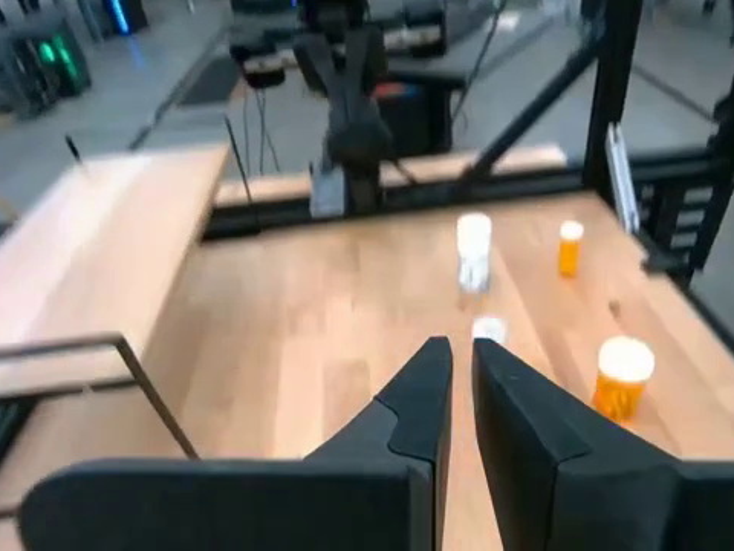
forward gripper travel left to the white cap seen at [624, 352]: 28.8 cm
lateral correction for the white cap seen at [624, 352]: right
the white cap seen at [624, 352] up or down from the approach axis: down
